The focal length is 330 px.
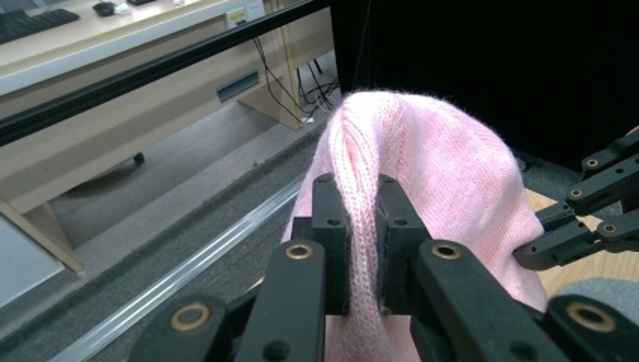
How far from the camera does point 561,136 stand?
120.8 centimetres

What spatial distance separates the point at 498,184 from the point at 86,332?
133.1cm

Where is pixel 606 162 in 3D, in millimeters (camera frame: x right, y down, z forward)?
(172, -11, 195)

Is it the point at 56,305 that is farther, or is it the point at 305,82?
the point at 305,82

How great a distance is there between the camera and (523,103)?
1.23 m

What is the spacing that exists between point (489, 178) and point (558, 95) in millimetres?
1249

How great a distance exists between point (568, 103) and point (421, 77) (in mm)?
576

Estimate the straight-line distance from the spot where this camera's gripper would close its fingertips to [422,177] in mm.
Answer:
68

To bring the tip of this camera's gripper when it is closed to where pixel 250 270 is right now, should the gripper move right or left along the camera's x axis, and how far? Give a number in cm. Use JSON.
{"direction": "left", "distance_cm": 26.1}

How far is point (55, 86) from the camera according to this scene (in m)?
0.94

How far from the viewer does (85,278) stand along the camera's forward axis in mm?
1210

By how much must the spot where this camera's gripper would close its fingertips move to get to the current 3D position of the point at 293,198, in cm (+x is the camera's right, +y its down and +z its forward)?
(-12.6, 6.6, 129.5)

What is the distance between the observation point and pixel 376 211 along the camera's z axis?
0.300ft

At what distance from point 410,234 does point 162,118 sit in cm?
132.9

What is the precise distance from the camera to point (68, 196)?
5.082 ft

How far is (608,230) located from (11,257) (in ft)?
4.74

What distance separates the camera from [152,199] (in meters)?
1.48

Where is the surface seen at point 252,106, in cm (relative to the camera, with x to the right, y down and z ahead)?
(-40.4, -44.5, 194.8)

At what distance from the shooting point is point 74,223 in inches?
55.80

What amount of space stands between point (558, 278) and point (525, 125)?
1.04 m

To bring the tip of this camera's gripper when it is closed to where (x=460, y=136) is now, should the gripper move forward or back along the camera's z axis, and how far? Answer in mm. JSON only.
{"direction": "forward", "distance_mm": 62}

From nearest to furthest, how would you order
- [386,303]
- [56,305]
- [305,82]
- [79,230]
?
[386,303] → [56,305] → [79,230] → [305,82]

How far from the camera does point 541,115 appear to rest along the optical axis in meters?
1.22

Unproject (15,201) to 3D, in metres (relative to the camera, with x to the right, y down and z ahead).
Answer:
(-0.947, 0.063, 1.010)

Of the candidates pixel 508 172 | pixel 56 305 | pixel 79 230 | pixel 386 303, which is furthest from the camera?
pixel 79 230

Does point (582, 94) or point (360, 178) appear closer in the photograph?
point (360, 178)

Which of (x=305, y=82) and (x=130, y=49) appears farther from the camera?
(x=305, y=82)
